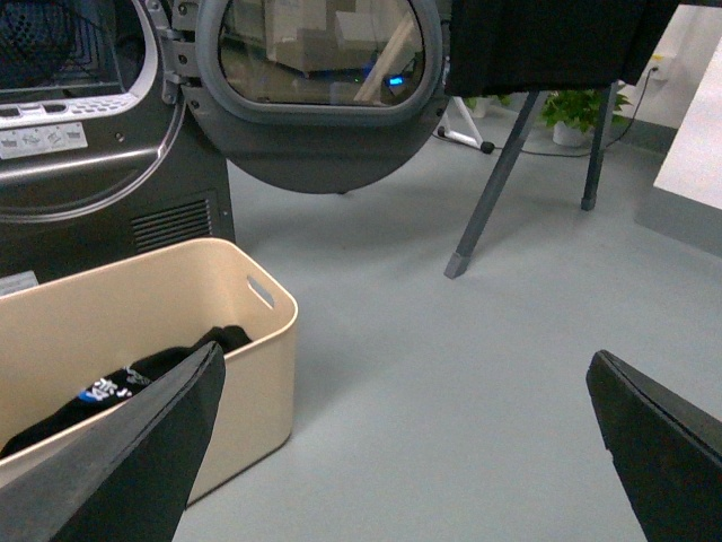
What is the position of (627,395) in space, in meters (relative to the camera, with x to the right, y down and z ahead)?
(0.052, 0.023, 0.087)

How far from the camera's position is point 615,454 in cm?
9.0

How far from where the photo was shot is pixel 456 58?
81.7cm

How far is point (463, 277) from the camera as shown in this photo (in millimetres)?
1140

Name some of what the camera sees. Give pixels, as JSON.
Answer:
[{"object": "hamper", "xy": [254, 340]}]

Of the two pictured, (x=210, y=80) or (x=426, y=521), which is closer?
(x=426, y=521)

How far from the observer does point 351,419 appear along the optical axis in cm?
72.5

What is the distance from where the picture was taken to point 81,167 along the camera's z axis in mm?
747

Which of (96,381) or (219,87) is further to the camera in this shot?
(219,87)

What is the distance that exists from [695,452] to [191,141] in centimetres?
88.2

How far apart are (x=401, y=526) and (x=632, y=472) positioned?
57.3cm

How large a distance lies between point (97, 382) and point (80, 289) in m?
0.141

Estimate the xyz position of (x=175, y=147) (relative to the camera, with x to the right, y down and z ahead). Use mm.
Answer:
(-336, -236, 812)

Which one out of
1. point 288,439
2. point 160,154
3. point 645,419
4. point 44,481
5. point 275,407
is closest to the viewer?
point 44,481

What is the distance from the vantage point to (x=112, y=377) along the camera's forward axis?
639 mm

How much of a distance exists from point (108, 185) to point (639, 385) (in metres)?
0.869

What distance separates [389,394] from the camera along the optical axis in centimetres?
77.9

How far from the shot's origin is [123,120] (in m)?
0.759
